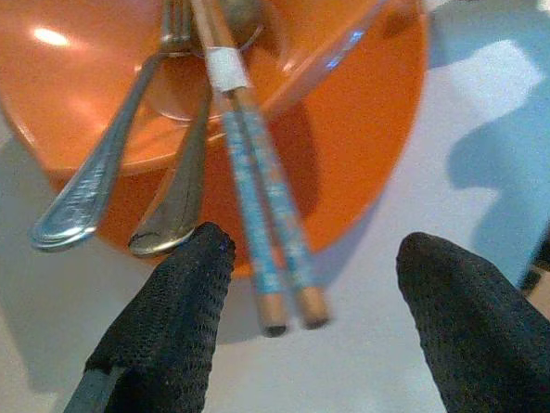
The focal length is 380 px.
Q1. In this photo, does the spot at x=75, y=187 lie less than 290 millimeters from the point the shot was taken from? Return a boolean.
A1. True

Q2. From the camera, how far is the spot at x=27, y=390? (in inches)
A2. 7.3 inches.

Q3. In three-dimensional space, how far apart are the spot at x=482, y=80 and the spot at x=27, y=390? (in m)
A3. 0.279 meters.

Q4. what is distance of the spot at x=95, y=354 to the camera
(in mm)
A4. 61 millimeters.

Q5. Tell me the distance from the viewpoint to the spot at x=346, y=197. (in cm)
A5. 16.3 centimeters.

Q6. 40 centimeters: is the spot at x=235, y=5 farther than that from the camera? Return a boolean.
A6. False

